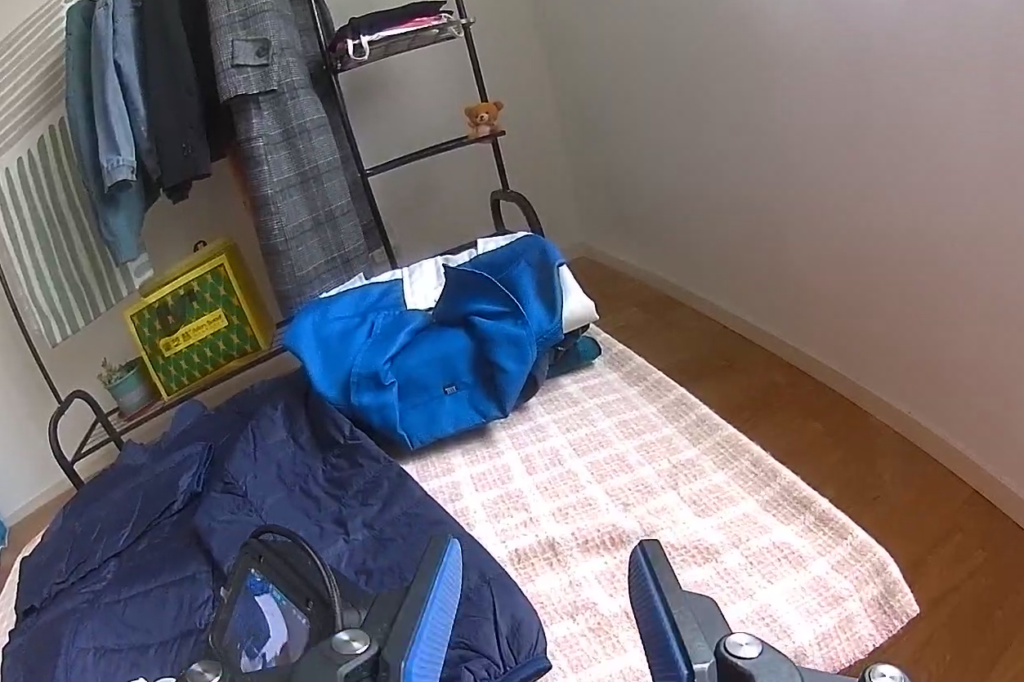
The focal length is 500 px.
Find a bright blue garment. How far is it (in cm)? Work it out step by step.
Pixel: (417, 377)
Opposite edges: (315, 389), (561, 314)
Apparent size = sqrt((561 - 315)^2 + (389 - 314)^2) = 257 px
Real size ≈ 26.8 cm
Depth = focal length * real size / apparent size = 500 * 26.8 / 257 = 52.1 cm
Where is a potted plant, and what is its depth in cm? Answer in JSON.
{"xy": [126, 381], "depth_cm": 101.9}
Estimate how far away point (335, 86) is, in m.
0.950
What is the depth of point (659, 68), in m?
1.001
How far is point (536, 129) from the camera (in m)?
1.540
